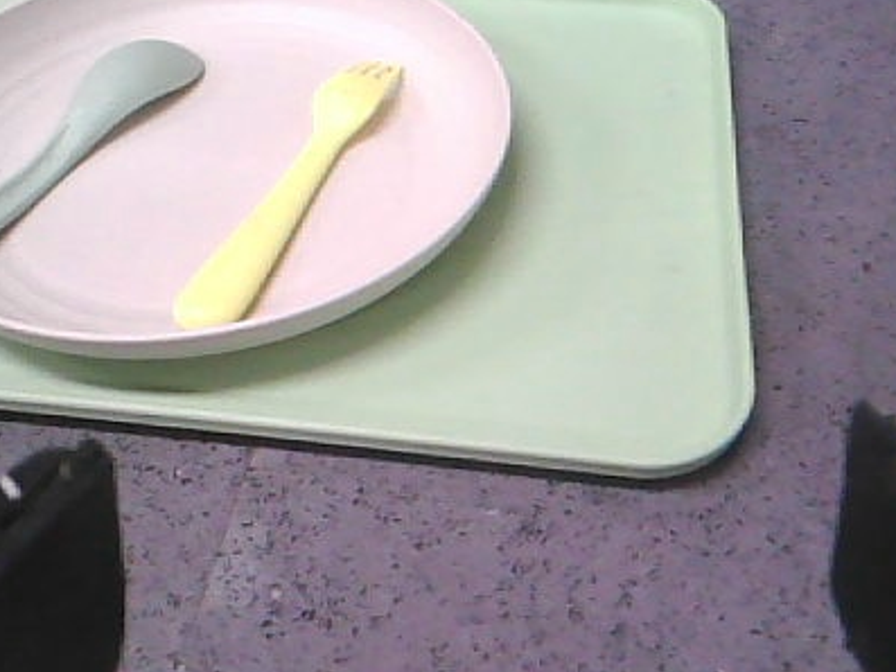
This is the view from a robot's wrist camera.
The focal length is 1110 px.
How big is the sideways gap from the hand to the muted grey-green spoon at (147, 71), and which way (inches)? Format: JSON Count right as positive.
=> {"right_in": -4.9}
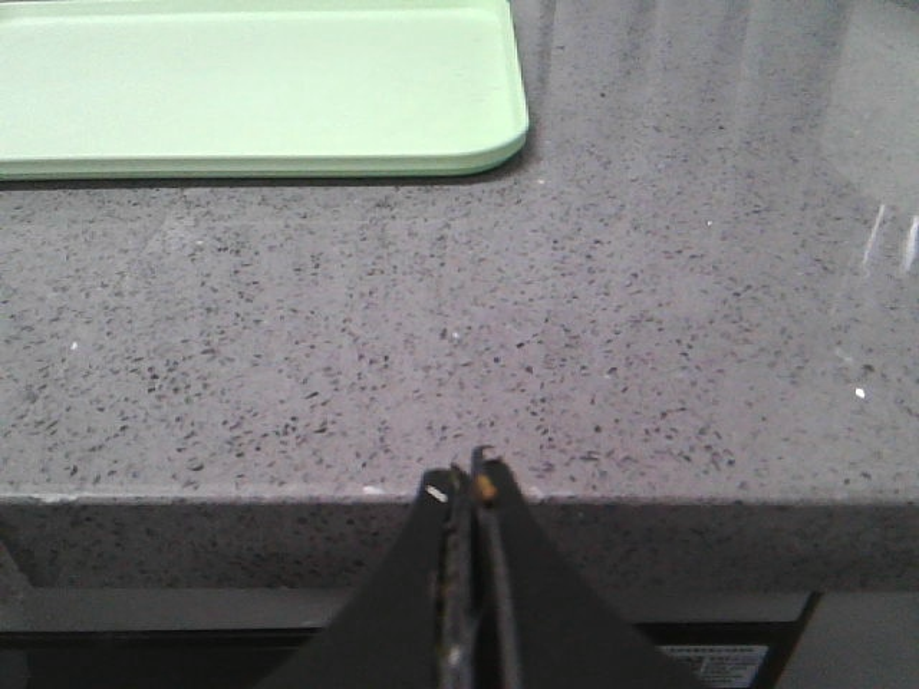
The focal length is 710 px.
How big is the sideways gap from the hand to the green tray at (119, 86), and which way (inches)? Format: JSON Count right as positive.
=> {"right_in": -7.3}
